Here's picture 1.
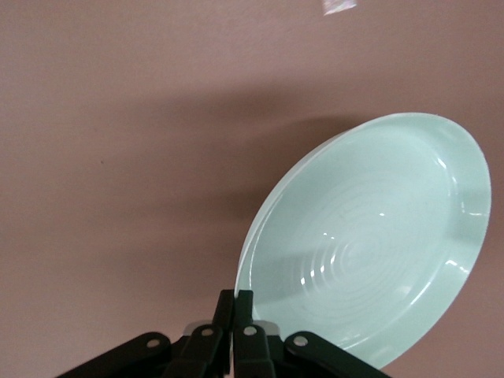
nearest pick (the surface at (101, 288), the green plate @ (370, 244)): the green plate @ (370, 244)
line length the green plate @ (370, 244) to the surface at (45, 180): 29.7 cm
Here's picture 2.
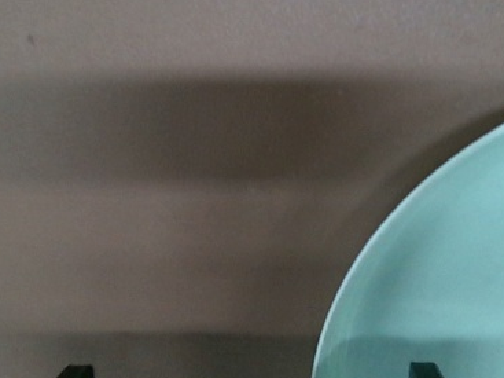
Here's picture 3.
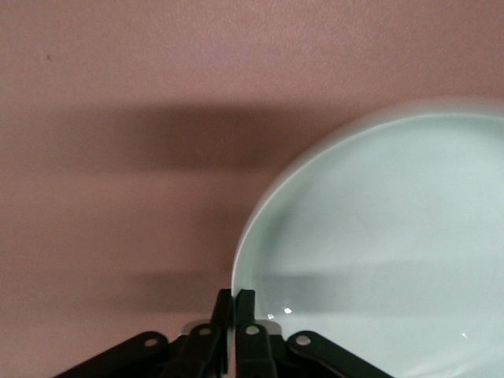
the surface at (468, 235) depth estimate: 15.2 cm
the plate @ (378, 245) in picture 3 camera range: 15.4 cm
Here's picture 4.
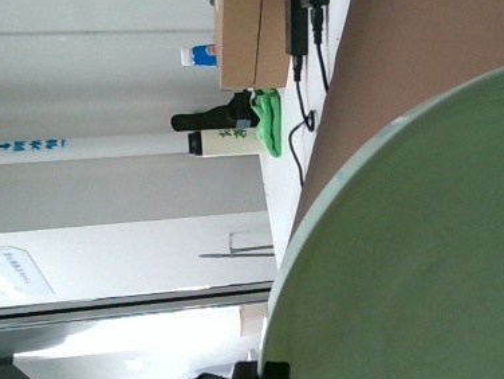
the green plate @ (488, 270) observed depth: 16.2 cm
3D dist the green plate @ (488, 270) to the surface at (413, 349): 3.6 cm
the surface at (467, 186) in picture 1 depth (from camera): 16.0 cm
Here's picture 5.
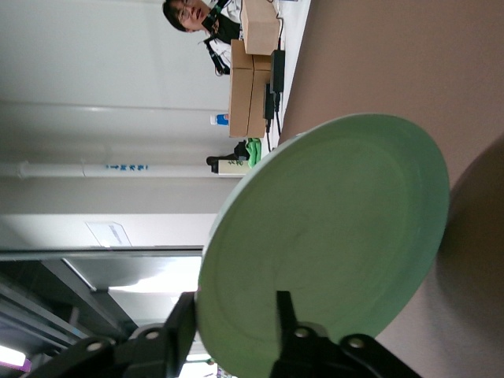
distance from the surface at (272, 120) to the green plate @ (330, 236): 80.8 cm
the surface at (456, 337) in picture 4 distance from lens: 16.9 cm
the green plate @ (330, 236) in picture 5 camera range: 18.4 cm
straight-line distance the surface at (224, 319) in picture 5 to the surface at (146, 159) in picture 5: 250.7 cm
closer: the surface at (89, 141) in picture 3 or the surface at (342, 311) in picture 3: the surface at (89, 141) in picture 3
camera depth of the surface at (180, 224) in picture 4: 237.2 cm
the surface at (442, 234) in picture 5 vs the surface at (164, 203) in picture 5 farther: the surface at (164, 203) in picture 5
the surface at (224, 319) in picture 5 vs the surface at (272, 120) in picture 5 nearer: the surface at (224, 319) in picture 5
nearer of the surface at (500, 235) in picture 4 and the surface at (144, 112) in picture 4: the surface at (500, 235) in picture 4
